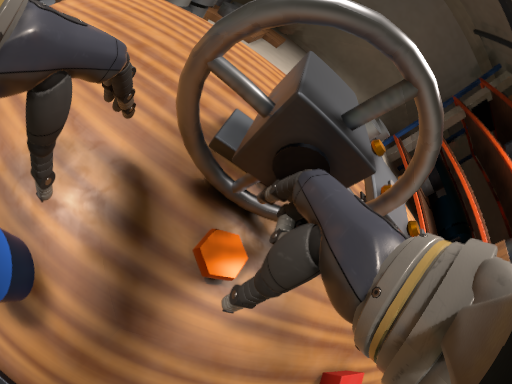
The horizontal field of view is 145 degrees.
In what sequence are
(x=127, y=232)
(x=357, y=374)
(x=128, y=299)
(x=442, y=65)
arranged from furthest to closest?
(x=442, y=65) > (x=357, y=374) > (x=127, y=232) > (x=128, y=299)

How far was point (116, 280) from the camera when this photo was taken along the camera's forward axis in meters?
0.17

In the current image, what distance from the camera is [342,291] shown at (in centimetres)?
6.7

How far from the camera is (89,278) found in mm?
152

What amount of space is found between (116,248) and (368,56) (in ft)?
21.62

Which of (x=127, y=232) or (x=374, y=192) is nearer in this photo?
(x=127, y=232)

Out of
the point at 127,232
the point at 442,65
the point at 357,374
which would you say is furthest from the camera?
the point at 442,65

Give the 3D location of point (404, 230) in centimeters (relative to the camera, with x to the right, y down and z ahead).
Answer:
(33.3, 8.6, 36.3)

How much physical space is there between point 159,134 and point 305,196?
25.3 cm

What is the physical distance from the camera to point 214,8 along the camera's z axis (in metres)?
2.52

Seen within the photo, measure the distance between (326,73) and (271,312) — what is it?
33.3cm

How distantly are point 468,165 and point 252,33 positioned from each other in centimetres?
799.6

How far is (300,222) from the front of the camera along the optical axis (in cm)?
18.3

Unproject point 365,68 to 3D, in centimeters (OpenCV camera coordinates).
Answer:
(321.8, -362.9, 455.0)

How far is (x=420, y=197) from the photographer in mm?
3049

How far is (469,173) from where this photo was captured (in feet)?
12.57

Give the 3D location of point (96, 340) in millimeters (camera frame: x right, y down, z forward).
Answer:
(-171, 159, 125)

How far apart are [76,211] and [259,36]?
3990mm

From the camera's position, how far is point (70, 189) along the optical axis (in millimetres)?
172

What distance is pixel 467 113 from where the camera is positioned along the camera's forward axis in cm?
242.2

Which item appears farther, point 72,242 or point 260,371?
point 260,371

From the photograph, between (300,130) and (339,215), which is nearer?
(339,215)

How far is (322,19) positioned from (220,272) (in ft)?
0.84
